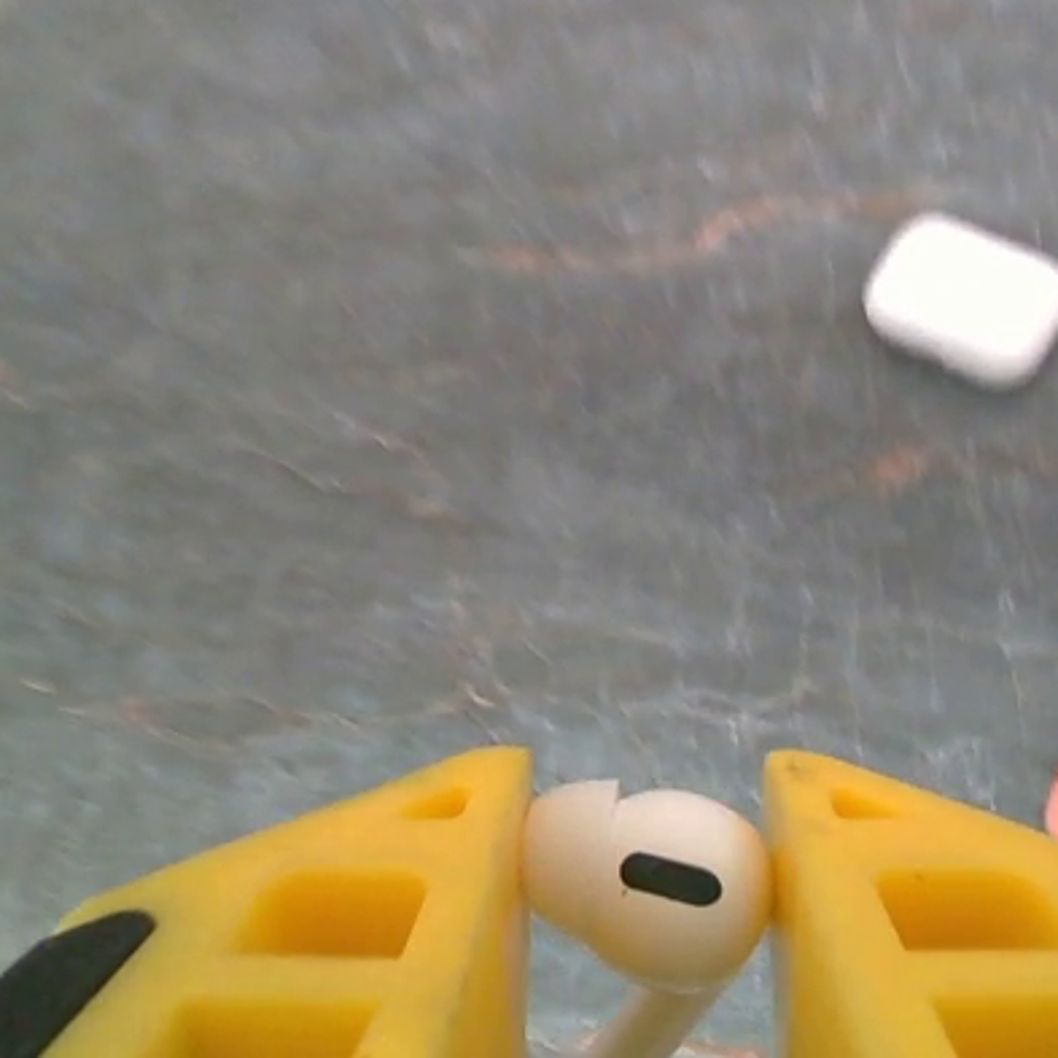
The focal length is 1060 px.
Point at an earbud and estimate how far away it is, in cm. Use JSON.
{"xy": [655, 881], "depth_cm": 8.1}
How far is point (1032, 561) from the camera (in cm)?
30.7
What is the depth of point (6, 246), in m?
0.481
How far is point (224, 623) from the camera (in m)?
0.365
